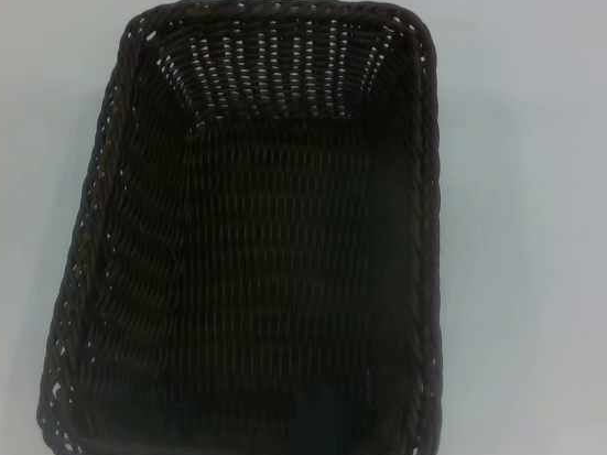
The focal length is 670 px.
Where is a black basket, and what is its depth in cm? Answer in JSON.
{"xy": [255, 275], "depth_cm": 44.2}
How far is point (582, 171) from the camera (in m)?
0.486
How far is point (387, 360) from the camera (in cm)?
37.0
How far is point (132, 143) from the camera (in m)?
0.422
